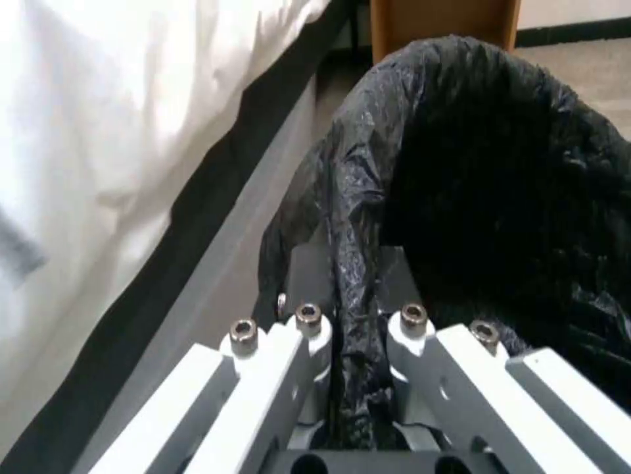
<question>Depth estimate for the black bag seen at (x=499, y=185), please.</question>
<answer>188 mm</answer>
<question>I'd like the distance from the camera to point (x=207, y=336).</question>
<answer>417 mm</answer>
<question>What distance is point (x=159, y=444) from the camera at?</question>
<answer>63 mm</answer>
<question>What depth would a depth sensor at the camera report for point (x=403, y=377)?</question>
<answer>92 mm</answer>
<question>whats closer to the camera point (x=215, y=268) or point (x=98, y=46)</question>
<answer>Point (x=98, y=46)</answer>
